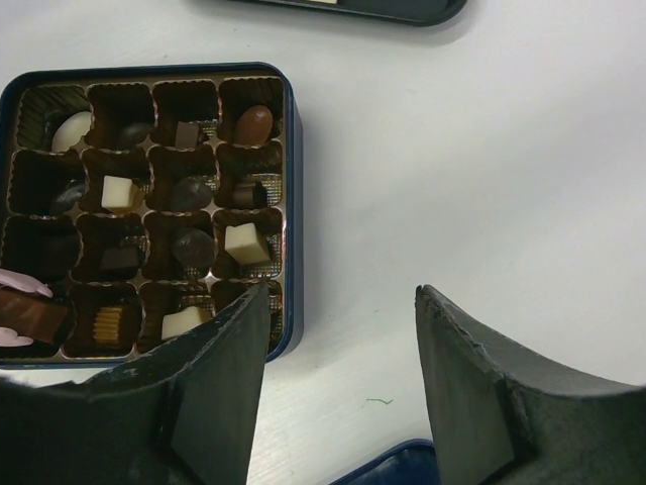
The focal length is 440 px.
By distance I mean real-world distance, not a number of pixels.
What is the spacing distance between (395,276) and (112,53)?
28.0cm

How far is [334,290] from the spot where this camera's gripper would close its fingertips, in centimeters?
15.2

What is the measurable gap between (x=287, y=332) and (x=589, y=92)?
0.280 metres

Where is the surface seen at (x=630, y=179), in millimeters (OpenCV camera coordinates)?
(219, -45, 297)

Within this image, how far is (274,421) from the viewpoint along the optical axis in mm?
287

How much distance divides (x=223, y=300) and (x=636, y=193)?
0.292m

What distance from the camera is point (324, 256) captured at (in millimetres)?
305

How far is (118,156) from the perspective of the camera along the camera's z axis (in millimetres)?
288

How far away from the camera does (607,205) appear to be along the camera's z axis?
0.295 metres

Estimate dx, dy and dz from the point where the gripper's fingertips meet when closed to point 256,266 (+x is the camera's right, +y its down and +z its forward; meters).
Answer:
(-0.050, -0.002, 0.141)

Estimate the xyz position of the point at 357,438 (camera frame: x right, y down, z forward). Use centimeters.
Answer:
(2.3, 12.7, 28.1)

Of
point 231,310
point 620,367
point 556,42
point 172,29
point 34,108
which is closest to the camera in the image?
point 231,310

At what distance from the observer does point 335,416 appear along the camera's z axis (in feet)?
0.934

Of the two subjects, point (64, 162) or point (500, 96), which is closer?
point (64, 162)

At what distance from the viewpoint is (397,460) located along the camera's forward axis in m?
0.274

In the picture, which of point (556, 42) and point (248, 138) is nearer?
point (248, 138)

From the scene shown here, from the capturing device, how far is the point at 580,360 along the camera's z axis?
278 millimetres

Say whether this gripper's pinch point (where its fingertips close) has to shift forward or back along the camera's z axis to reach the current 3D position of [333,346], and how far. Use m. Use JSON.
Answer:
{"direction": "forward", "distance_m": 0.144}

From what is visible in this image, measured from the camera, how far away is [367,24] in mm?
337

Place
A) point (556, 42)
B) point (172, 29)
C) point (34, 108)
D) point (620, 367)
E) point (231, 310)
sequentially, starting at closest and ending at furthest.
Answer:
point (231, 310), point (620, 367), point (34, 108), point (556, 42), point (172, 29)

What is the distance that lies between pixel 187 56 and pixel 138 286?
189mm

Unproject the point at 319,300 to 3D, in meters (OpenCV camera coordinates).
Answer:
(-0.002, 0.040, 0.300)

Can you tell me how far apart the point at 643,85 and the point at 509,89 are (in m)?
0.100

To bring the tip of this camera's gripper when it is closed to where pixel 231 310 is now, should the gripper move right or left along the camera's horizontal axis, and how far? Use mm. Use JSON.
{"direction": "left", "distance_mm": 31}

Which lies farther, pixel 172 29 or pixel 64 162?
pixel 172 29

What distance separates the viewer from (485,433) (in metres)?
0.075

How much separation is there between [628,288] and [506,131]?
137 mm
